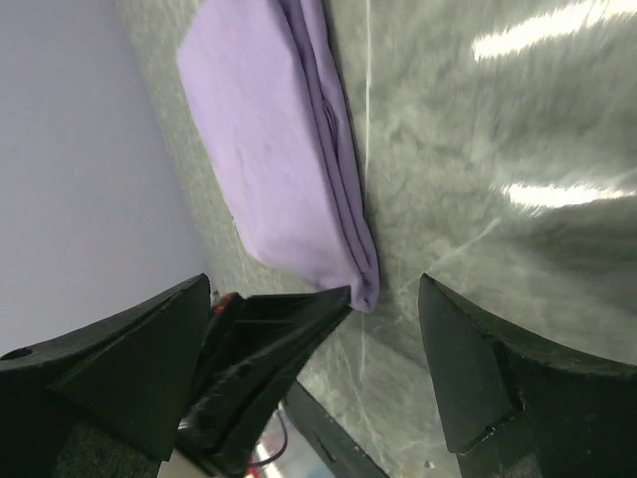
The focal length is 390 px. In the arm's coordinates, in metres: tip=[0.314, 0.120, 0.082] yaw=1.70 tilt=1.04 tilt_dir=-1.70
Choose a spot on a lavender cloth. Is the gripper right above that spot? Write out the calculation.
Lavender cloth: pixel (255, 62)
Where the gripper would land: (448, 227)
Offset right in the image ≈ -0.146 m
Offset up in the image ≈ 0.045 m
Image right, in the arm's axes = (cos(yaw), sin(yaw)) = (cos(1.70), sin(1.70)) = (-0.129, 0.992)
Image up, in the arm's axes = (-sin(yaw), cos(yaw)) = (-0.992, -0.129)
Move = offset right · image right + offset up · image up = -0.146 · (-0.129, 0.992) + 0.045 · (-0.992, -0.129) = (-0.026, -0.151) m
Goal = tip + move = (0.314, 0.120) + (-0.026, -0.151) = (0.288, -0.031) m
Distance to move = √((-0.026)² + (-0.151)²) = 0.153 m
Lined up (within 0.02 m)? 0.153 ≥ 0.02, so no
